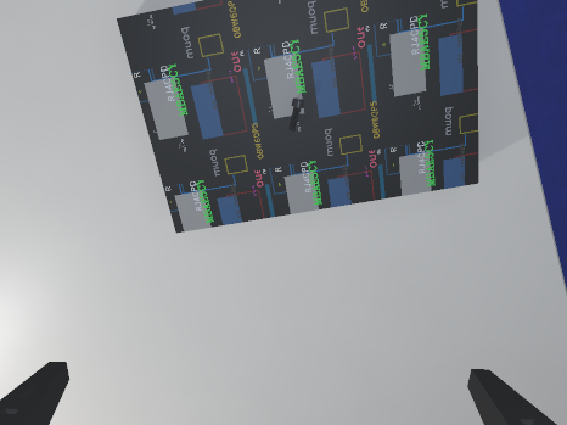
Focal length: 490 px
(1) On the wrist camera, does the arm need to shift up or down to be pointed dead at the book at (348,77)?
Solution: up
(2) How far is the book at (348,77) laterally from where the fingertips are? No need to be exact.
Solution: right 2 inches
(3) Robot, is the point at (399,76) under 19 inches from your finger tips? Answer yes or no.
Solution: yes
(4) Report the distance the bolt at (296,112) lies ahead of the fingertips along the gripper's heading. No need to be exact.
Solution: 11 inches
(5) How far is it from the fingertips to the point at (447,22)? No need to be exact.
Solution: 13 inches
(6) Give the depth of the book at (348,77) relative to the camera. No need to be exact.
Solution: 14 inches
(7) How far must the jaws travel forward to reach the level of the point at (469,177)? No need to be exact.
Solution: 12 inches
